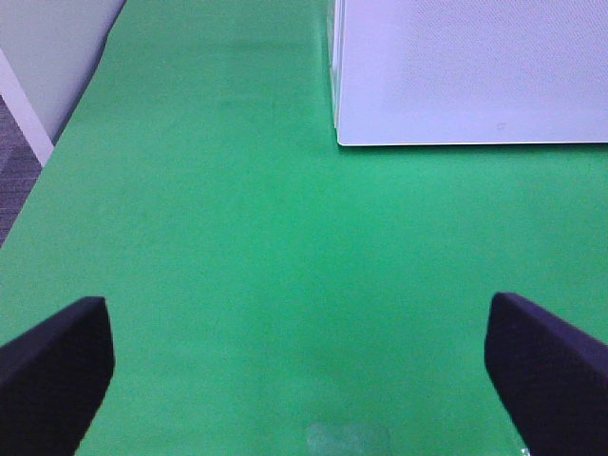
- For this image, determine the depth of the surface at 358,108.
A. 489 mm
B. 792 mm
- A. 489 mm
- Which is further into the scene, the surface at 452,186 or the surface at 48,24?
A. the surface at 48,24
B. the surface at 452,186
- A. the surface at 48,24
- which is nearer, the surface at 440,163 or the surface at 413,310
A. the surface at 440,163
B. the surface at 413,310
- B. the surface at 413,310
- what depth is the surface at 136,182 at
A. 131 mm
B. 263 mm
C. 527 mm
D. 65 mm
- C. 527 mm
